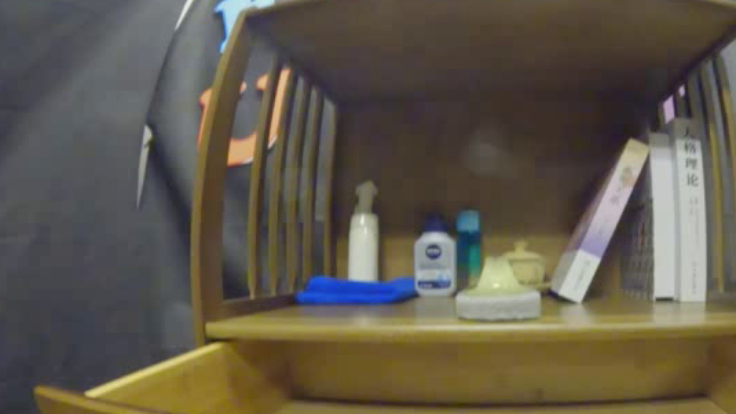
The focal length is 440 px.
The depth at the point at (355, 84) is twenty-six inches.
The depth at the point at (421, 219) is twenty-seven inches.
The actual distance between the point at (421, 219) and the point at (215, 136) is close to fifteen inches.
